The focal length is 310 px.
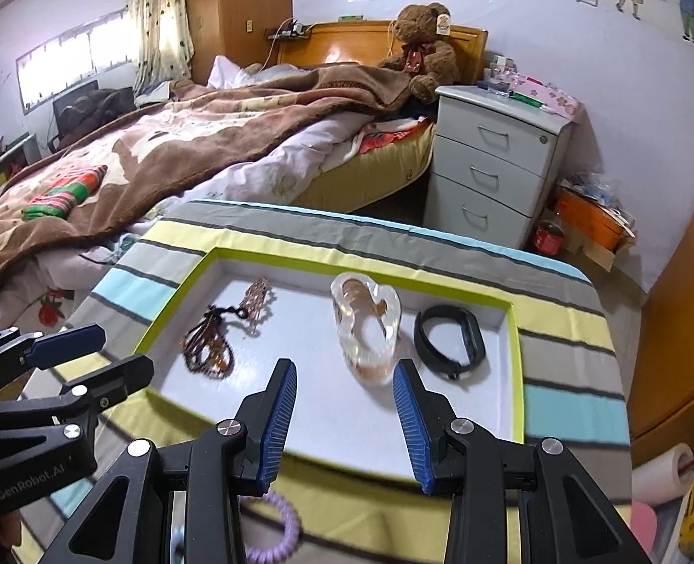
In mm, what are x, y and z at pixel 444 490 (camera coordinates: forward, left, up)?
(63, -25, -53)

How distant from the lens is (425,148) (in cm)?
94.1

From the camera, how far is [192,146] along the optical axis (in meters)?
0.705

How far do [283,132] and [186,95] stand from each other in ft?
4.289

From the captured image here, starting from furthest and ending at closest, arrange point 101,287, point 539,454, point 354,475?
point 101,287 > point 354,475 > point 539,454

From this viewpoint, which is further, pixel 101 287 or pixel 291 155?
pixel 291 155

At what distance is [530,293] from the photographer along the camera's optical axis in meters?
0.284

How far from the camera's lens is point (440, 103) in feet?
2.690

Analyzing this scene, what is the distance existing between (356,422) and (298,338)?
0.083 m

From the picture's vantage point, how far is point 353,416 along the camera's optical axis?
0.652ft

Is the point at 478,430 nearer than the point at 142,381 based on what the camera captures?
Yes

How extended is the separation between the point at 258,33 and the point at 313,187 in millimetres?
1722

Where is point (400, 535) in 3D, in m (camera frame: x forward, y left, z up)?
(0.140, -0.033, -0.154)

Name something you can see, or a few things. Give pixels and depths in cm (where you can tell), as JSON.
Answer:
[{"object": "purple spiral hair tie", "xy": [290, 532]}, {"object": "pink bead bracelet", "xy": [257, 300]}, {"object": "black wristband", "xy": [448, 341], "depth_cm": 24.4}, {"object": "dark beaded necklace", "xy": [209, 346]}]

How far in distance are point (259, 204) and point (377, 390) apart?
29.3 centimetres

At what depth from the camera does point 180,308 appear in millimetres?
241

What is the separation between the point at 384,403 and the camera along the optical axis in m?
0.205

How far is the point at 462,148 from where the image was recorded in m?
0.863
